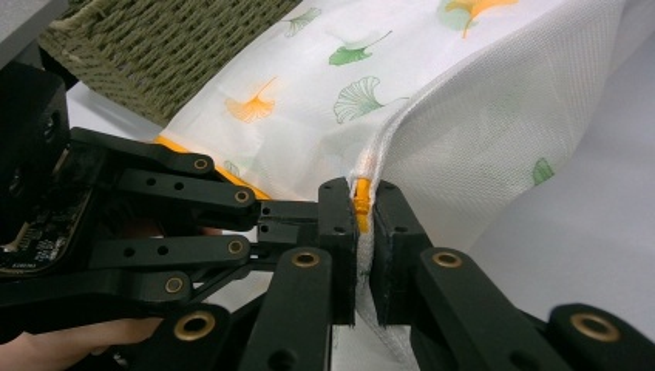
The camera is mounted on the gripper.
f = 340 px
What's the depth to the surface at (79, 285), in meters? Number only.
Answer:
0.099
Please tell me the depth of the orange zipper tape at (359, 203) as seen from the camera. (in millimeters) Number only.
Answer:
96
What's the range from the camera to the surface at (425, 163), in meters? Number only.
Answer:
0.138
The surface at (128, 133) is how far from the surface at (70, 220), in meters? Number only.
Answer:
0.305
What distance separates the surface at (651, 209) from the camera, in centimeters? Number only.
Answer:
15.3
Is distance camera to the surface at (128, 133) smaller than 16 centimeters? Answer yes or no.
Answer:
no
